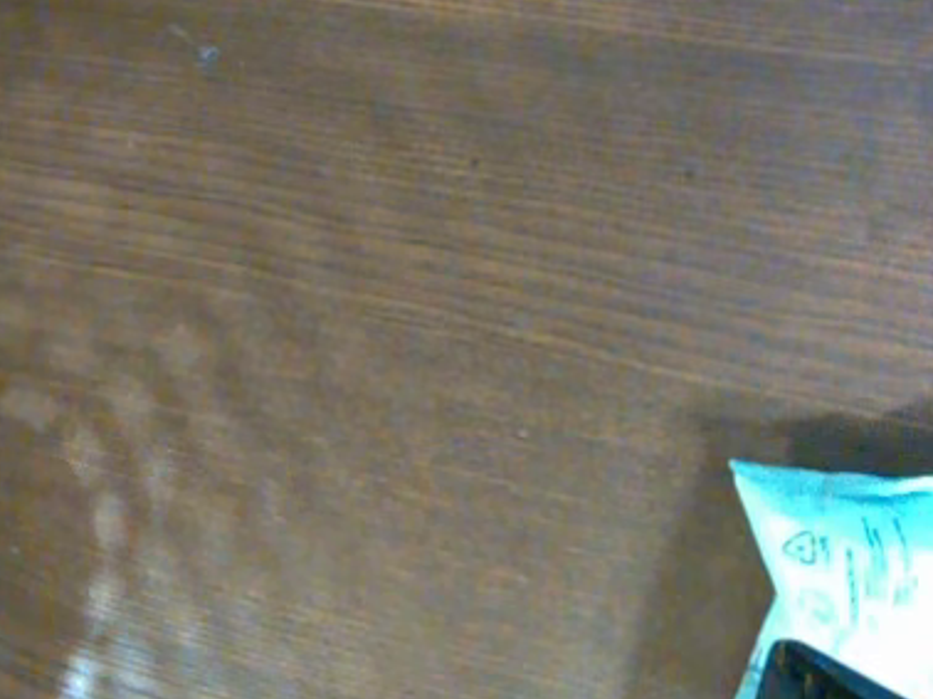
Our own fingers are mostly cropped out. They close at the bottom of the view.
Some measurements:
(1) Ignoring left-right and up-down, how far ahead of the fingers along the gripper's pointing direction is the white pouch? Report lengths in centimeters.
Solution: 9.7 cm
(2) Figure out whether the white pouch lies left or right of the hand.
Solution: right
